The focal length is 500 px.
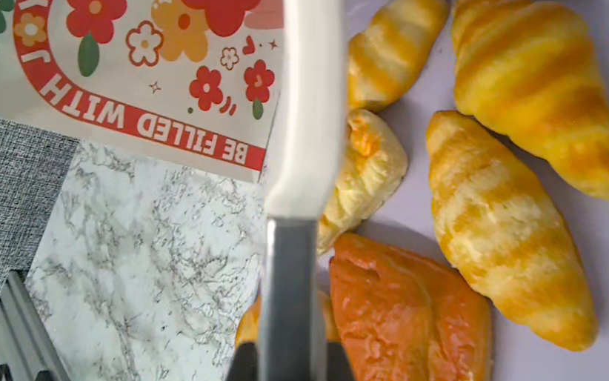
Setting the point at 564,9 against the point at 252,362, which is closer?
the point at 252,362

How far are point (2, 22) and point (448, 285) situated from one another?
31.3cm

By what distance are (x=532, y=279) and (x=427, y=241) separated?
3.48 inches

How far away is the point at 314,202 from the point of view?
0.240 ft

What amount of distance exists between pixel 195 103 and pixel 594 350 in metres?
0.309

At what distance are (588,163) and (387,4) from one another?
0.173 meters

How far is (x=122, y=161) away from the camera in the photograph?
0.644m

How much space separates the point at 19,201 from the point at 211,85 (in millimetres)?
530

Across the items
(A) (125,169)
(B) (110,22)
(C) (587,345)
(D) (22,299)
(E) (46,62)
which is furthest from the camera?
(D) (22,299)

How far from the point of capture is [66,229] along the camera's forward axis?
71.7 centimetres

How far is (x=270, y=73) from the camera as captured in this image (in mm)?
459

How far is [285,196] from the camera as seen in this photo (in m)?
0.072

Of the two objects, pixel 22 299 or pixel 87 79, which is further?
pixel 22 299

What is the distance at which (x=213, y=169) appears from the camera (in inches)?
17.09

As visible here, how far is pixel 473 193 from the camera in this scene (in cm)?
28.3

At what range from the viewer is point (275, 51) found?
45.8 cm

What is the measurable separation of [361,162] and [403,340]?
10.6cm

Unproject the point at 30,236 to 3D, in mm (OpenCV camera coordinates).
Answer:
(-442, 63, 821)

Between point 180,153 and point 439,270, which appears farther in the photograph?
point 180,153

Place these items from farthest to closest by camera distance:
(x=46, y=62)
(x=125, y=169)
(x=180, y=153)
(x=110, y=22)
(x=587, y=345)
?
(x=125, y=169)
(x=180, y=153)
(x=110, y=22)
(x=46, y=62)
(x=587, y=345)

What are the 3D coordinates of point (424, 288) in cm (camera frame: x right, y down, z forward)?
(7.0, 5.1, 31.0)

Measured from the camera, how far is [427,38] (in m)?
0.344

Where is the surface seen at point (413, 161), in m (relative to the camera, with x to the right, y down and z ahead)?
(0.078, -0.022, 0.363)
